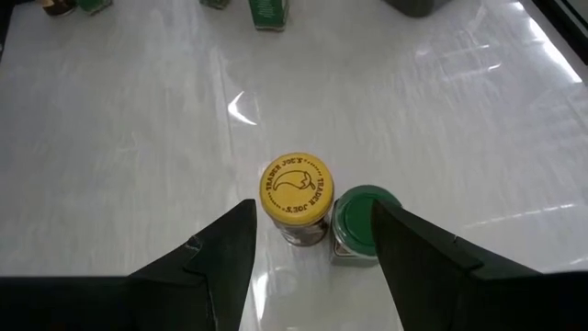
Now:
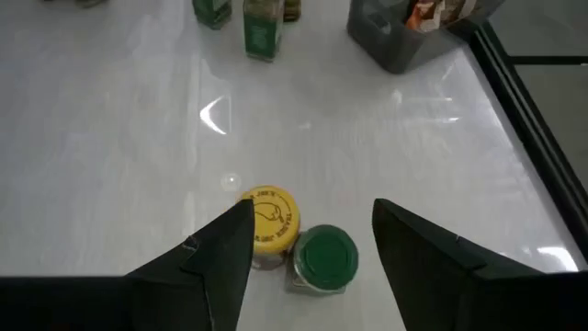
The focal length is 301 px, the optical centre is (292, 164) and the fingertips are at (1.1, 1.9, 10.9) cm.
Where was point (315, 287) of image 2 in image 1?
[360, 253]
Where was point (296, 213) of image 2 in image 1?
[328, 177]
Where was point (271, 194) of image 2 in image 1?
[298, 161]
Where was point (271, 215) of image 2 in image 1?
[301, 183]
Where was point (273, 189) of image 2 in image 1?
[299, 156]
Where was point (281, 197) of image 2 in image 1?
[309, 162]
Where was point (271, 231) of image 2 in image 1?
[303, 200]
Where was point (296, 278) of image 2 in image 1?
[338, 247]
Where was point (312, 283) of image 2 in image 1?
[357, 251]
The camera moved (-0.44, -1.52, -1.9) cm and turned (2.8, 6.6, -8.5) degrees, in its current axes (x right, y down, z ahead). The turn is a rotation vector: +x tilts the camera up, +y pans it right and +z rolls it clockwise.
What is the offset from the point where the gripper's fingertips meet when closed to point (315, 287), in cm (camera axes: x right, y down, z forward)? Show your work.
Match in image 1: (360, 253)
Lens distortion: small
Without the rotation = (360, 253) rotated by (-2.8, -6.6, 8.5) degrees = (310, 274)
Disparity in y = 274 - 287 = -13 px
Pixels from centre = 274 - 164 = 110 px
Depth = (focal length × move down - pixels from centre × move ahead) / disparity = (301 × (-1.52) - 110 × (-1.9)) / (-13) = (-457.52 - (-209)) / (-13) = -248.52 / (-13) = 19.1 cm
Right of the camera = (x - centre x) × depth / focal length = (315 - 292) × 19.1 / 301 = 1.5 cm
Down from the camera = (y - centre y) × depth / focal length = (287 - 164) × 19.1 / 301 = 7.8 cm
From the fingertips = (right, down, depth) - fingertips = (1.5, 7.8, 19.1) - (1.1, 1.9, 10.9) = (0.4, 5.9, 8.2) cm
Would the fingertips close on that exact spot? no
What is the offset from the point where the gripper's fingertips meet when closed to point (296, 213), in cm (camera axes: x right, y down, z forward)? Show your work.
Match in image 1: (328, 177)
Lens distortion: small
Without the rotation = (328, 177) rotated by (-2.8, -6.6, 8.5) degrees = (290, 194)
Disparity in y = 194 - 213 = -19 px
Pixels from centre = 194 - 164 = 30 px
Depth = (focal length × move down - pixels from centre × move ahead) / disparity = (301 × (-1.52) - 30 × (-1.9)) / (-19) = (-457.52 - (-57)) / (-19) = -400.52 / (-19) = 21.1 cm
Right of the camera = (x - centre x) × depth / focal length = (296 - 292) × 21.1 / 301 = 0.3 cm
Down from the camera = (y - centre y) × depth / focal length = (213 - 164) × 21.1 / 301 = 3.4 cm
From the fingertips = (right, down, depth) - fingertips = (0.3, 3.4, 21.1) - (1.1, 1.9, 10.9) = (-0.8, 1.5, 10.2) cm
Would the fingertips close on that exact spot? no
